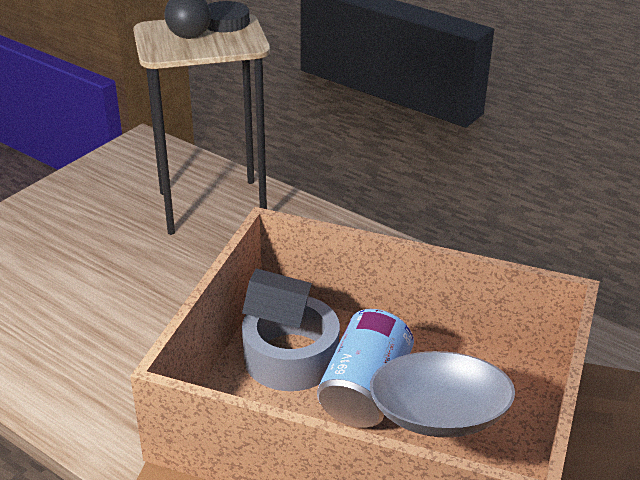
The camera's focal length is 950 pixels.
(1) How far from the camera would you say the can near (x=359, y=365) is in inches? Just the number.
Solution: 38.1
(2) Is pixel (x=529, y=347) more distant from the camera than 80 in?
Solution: no
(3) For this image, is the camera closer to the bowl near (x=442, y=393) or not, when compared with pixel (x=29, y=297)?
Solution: yes
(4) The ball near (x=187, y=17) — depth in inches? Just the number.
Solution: 44.8
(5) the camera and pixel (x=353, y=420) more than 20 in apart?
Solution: yes
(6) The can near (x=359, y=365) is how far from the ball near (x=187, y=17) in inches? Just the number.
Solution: 18.7
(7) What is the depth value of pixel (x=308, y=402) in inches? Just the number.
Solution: 40.5
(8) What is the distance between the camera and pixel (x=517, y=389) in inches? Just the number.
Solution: 41.3
